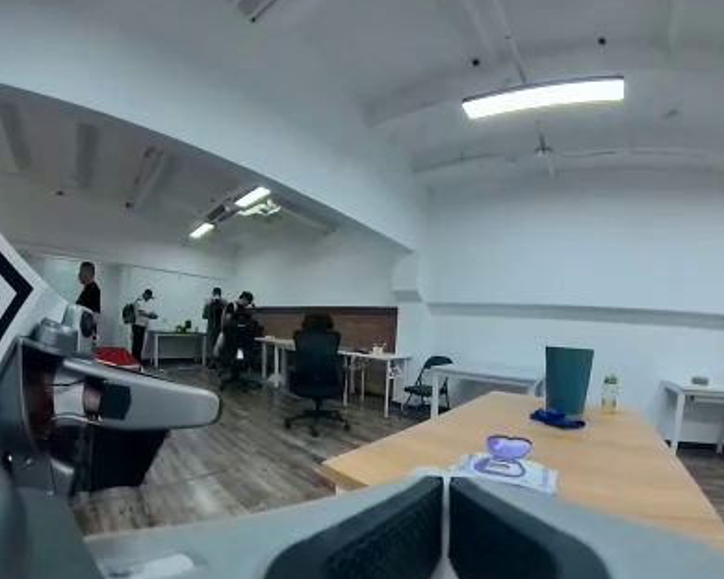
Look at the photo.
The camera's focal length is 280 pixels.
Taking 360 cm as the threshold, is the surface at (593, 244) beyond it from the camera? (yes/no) No.
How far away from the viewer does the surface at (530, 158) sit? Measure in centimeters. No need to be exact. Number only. 256
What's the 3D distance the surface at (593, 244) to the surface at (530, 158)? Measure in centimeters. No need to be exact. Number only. 116
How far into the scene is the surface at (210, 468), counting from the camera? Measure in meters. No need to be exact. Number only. 1.74
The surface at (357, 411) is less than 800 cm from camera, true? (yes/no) Yes.
